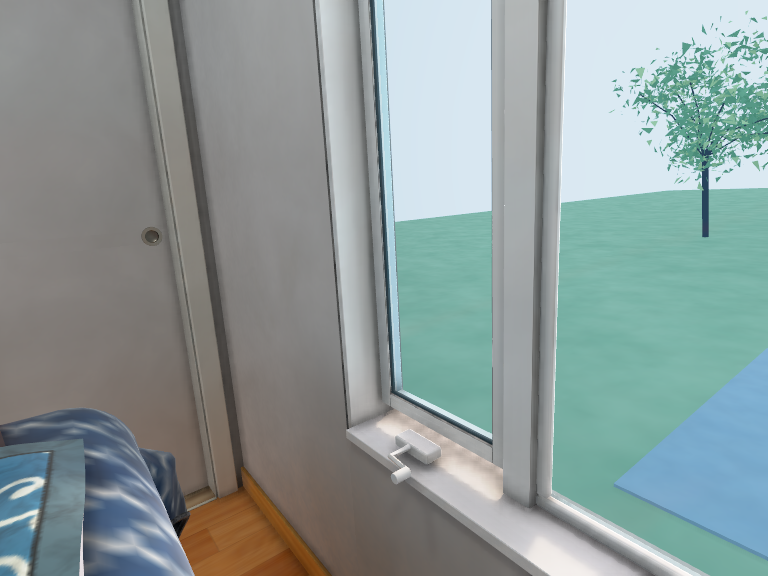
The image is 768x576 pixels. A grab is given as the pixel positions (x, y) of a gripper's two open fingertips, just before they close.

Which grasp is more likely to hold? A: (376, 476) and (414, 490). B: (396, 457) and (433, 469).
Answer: B

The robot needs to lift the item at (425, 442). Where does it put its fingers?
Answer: [[386, 445], [413, 463]]

